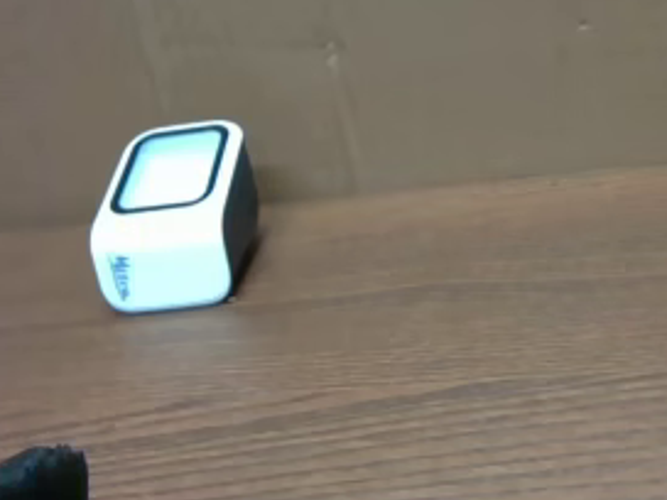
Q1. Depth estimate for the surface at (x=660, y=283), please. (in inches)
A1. 17.6 in from the camera.

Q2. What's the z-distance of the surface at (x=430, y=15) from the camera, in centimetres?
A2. It's 57.8 cm away.

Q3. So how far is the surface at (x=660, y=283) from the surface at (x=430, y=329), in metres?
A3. Straight line: 0.138 m.

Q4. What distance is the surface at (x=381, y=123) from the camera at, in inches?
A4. Somewhere near 24.8 in.

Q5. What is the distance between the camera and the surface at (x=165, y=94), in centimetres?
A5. It's 66.2 cm away.

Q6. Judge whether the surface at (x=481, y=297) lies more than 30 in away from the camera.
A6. no

